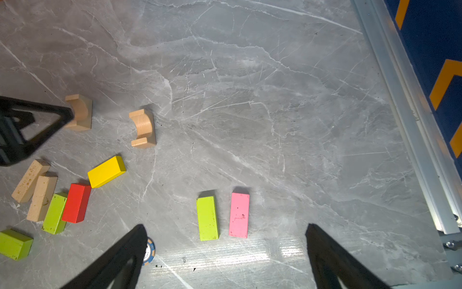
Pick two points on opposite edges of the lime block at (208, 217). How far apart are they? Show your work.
Physical span ≈ 3.1 cm
Opposite edges: (197, 219), (216, 217)
Span in pixels = sqrt((216 - 197)^2 + (219 - 217)^2) = 19 px
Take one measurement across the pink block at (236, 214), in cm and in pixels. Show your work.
Physical span ≈ 2.8 cm
Opposite edges: (230, 214), (248, 215)
Span in pixels = sqrt((248 - 230)^2 + (215 - 214)^2) = 18 px
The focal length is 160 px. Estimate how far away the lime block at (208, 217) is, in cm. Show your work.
Depth = focal length * physical span / span in pixels = 160 * 3.1 / 19 = 26.1 cm
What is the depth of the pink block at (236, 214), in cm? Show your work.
Depth = focal length * physical span / span in pixels = 160 * 2.8 / 18 = 24.9 cm
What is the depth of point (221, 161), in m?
0.284
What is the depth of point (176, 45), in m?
0.337
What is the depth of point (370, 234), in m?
0.239
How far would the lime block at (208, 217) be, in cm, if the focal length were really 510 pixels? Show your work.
Depth = focal length * physical span / span in pixels = 510 * 3.1 / 19 = 83.2 cm
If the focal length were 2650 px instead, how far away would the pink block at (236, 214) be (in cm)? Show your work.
Depth = focal length * physical span / span in pixels = 2650 * 2.8 / 18 = 412.2 cm
